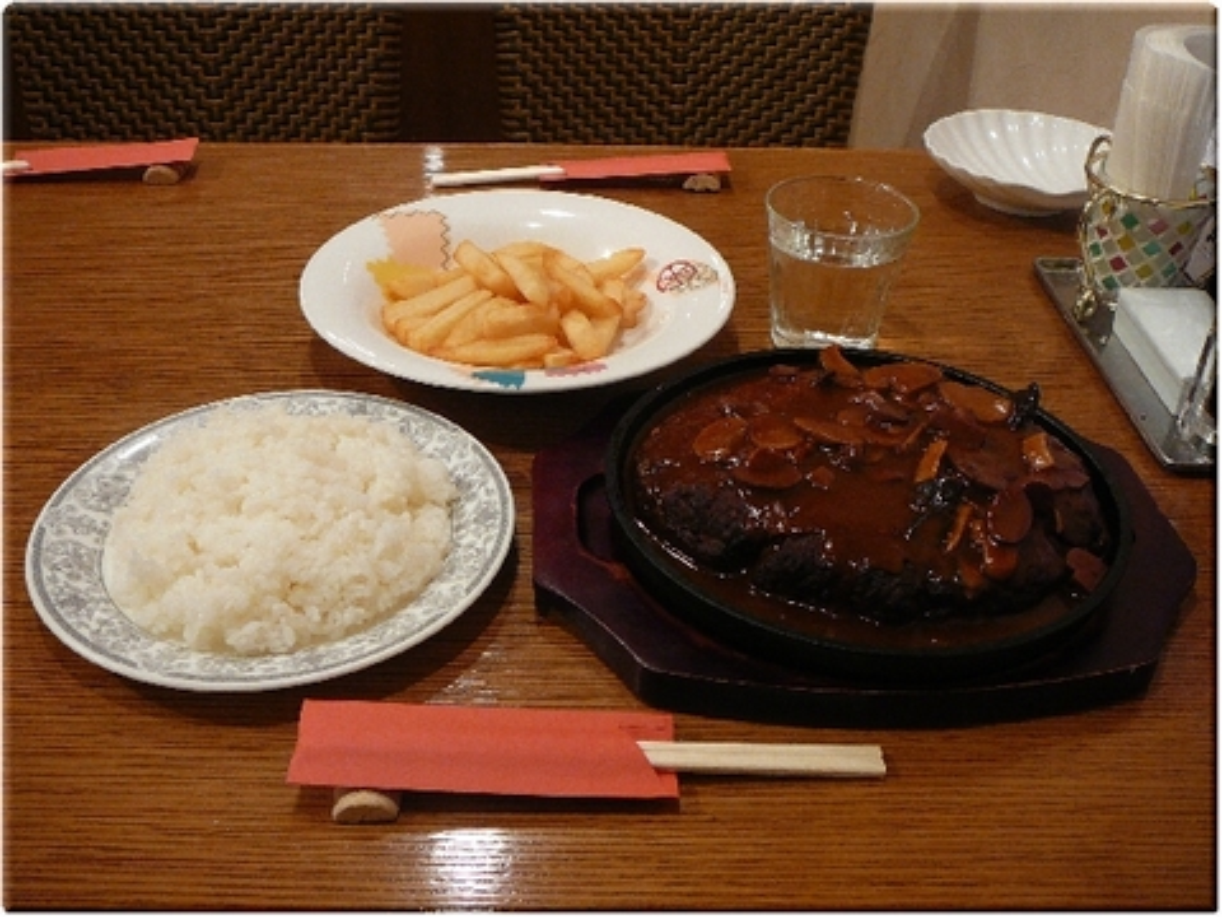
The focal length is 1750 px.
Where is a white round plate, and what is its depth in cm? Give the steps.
Location: (189, 668)
Opposite edges: (31, 587), (510, 520)
Size in pixels = sqrt((510 - 31)**2 + (587 - 520)**2) = 484 px
Physical size ~ 21.3 cm
Depth = focal length * physical size / size in pixels = 1750 * 21.3 / 484 = 77.0 cm
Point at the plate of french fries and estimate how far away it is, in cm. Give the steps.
Location: (515, 289)
Opposite edges: (301, 289), (734, 294)
Size in pixels = sqrt((734 - 301)**2 + (294 - 289)**2) = 433 px
Physical size ~ 24.1 cm
Depth = focal length * physical size / size in pixels = 1750 * 24.1 / 433 = 97.4 cm
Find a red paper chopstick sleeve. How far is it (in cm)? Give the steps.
Location: (477, 747)
Opposite edges: (299, 742), (675, 778)
Size in pixels = sqrt((675 - 299)**2 + (778 - 742)**2) = 378 px
Physical size ~ 15.2 cm
Depth = focal length * physical size / size in pixels = 1750 * 15.2 / 378 = 70.4 cm
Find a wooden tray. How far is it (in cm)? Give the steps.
Location: (803, 691)
Opposite edges: (538, 589), (1159, 655)
Size in pixels = sqrt((1159 - 538)**2 + (655 - 589)**2) = 624 px
Physical size ~ 26.5 cm
Depth = focal length * physical size / size in pixels = 1750 * 26.5 / 624 = 74.3 cm
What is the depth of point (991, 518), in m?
0.749
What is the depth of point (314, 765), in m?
0.696
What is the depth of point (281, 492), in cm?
77.6
